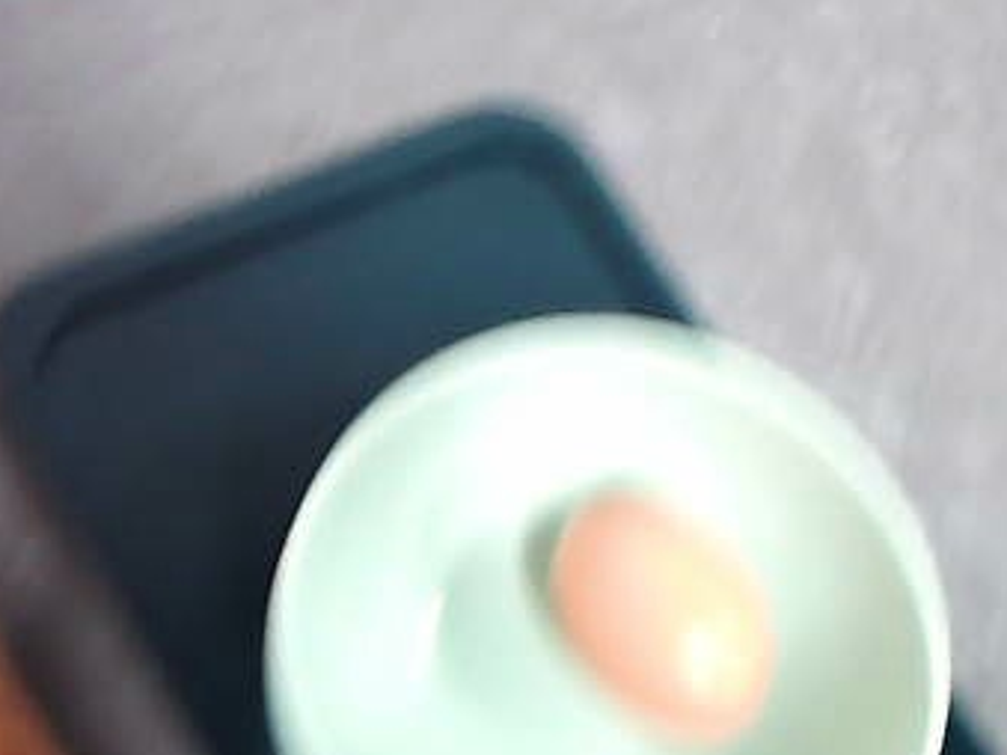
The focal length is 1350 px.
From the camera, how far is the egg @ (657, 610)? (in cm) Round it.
The depth is 32 cm.

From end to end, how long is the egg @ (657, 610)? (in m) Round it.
around 0.06 m

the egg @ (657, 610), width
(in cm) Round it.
About 4 cm.

